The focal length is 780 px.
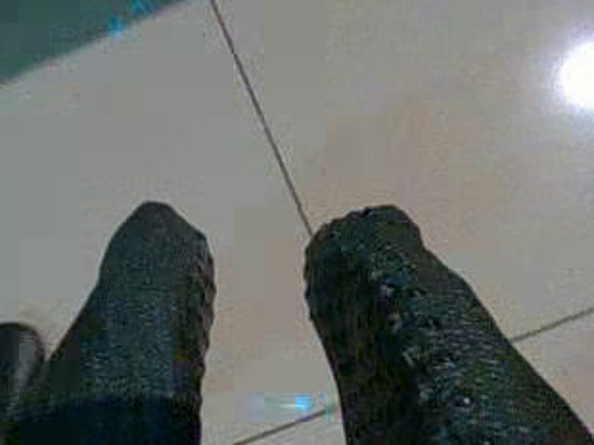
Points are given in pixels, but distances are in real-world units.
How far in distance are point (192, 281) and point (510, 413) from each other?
3.3 centimetres

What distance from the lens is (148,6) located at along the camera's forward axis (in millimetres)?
686

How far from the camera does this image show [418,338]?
0.235 feet

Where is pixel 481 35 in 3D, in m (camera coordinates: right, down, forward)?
(0.151, -0.155, 0.662)

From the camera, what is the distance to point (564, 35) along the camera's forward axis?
25.96 inches

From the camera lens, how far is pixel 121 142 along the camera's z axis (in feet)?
2.218

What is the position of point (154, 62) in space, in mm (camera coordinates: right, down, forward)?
(-128, -143, 681)

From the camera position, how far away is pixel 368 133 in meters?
0.660

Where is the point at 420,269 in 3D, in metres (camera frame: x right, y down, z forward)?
(0.013, 0.005, 0.083)

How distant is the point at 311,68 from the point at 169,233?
1.966 feet

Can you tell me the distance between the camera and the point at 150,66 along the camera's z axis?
68.1 centimetres

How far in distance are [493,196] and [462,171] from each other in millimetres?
31

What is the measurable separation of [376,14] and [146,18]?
20.3 centimetres

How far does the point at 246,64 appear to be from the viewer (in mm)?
675

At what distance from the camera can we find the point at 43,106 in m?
0.684

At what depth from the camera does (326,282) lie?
0.313 feet

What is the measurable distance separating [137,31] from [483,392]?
26.21 inches

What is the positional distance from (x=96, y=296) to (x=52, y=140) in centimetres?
64.2
